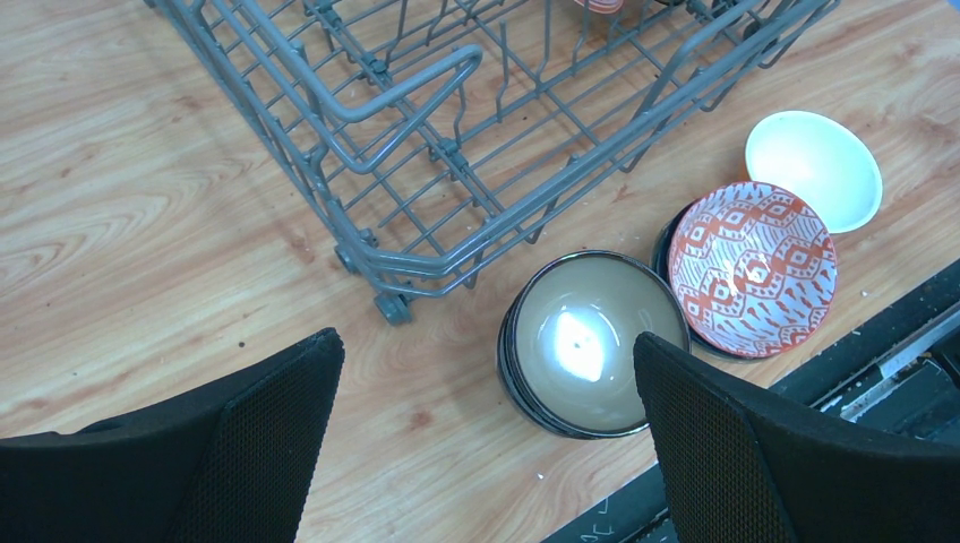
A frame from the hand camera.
### Give the distance from the end effector fingertips to the plain white bowl @ <808, 157>. Answer in cm. Reply in plain English.
Roughly 42.8 cm.

### Tell me the sideways distance I'd have to cover to line up with the red geometric-patterned bowl @ <751, 246>. Answer in cm. Reply in plain English.
Probably 19.6 cm right.

### Distance the end effector must still advance to draw level with the red geometric-patterned bowl @ <751, 246>? Answer in cm. Reply in plain English.
17.6 cm.

